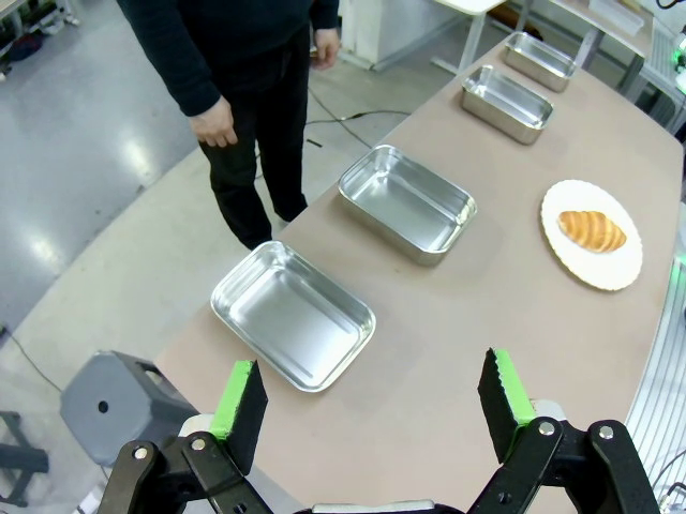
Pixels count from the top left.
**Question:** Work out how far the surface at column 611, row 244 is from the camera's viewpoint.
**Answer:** approximately 55.0 cm

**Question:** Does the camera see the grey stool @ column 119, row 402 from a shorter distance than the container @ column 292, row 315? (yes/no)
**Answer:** no

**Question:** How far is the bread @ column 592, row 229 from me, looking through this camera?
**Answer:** approximately 55.7 cm

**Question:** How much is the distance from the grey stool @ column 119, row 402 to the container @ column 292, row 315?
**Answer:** approximately 68.6 cm

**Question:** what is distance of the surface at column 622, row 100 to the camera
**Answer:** approximately 80.9 cm

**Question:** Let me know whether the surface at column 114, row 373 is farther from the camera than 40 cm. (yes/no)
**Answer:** yes

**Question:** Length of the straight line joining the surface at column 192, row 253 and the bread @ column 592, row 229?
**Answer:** approximately 147.7 cm

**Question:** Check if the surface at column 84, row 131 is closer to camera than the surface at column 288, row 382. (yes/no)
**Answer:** no

